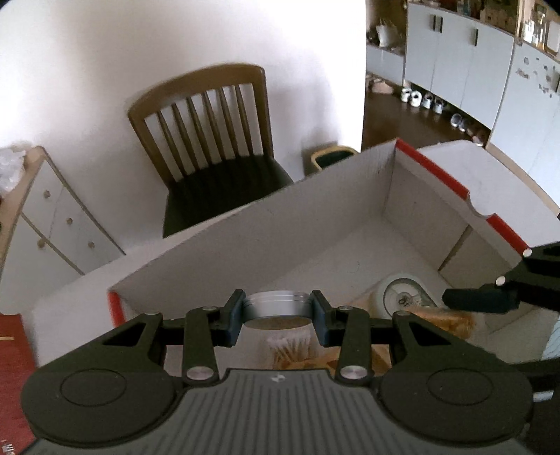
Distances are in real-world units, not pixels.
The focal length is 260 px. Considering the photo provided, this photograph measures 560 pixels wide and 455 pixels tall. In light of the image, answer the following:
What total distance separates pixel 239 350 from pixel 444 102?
2.528m

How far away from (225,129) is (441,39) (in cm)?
193.1

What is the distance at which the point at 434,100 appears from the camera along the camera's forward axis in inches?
72.72

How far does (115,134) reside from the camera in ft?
2.389

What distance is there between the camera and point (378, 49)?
201.7 centimetres

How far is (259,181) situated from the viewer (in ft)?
2.836

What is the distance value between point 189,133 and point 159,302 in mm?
801

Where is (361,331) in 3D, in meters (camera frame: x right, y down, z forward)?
(0.029, 0.034, 0.083)

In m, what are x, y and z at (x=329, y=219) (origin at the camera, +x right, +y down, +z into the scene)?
(0.050, -0.013, 0.245)

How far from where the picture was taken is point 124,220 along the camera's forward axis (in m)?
0.981

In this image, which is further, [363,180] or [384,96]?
[384,96]

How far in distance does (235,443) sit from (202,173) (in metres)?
0.966

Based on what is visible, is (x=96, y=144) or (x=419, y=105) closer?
(x=96, y=144)

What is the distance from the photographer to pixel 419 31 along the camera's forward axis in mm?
1455

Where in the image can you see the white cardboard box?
(266, 228)

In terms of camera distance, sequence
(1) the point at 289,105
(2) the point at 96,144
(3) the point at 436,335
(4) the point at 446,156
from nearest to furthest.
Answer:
(3) the point at 436,335 < (4) the point at 446,156 < (2) the point at 96,144 < (1) the point at 289,105

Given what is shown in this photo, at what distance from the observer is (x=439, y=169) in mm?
191

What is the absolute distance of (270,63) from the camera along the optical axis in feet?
2.601

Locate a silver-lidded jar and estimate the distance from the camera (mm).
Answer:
[278,308], 129 mm
